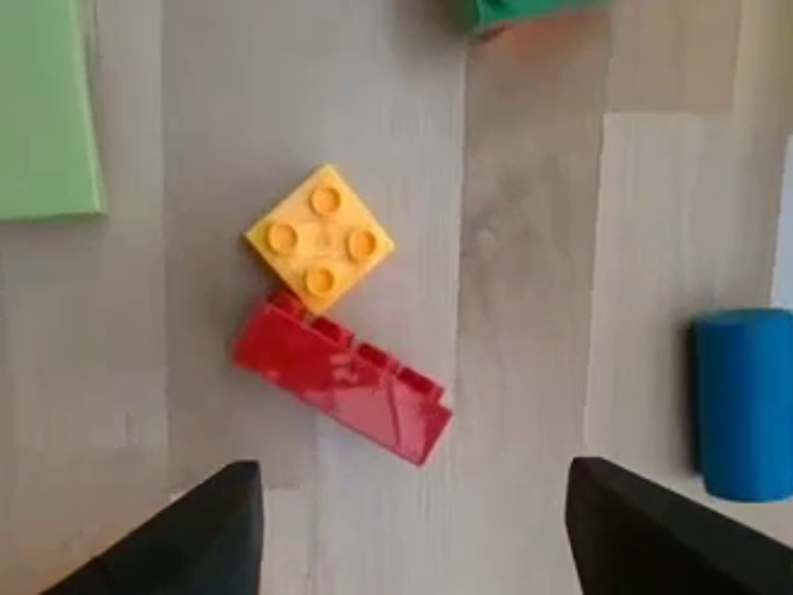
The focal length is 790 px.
Prompt: If the items were listed from top to bottom as they appear in the image, would the light green block at pixel column 18, row 6 come before the yellow brick at pixel column 320, row 240?
Response: yes

Prompt: Facing the camera, which way do I nudge the light green block at pixel column 18, row 6 so it gets nearer the yellow brick at pixel column 320, row 240, my left or right?
Response: left

Prompt: To carry something from the yellow brick at pixel column 320, row 240 over to the light green block at pixel column 18, row 6, which direction in the camera image does the arm travel, left or right?
Response: left

Prompt: Sweeping upward from the bottom border of the picture, would the yellow brick at pixel column 320, row 240 be reached after the light green block at pixel column 18, row 6?
Response: no

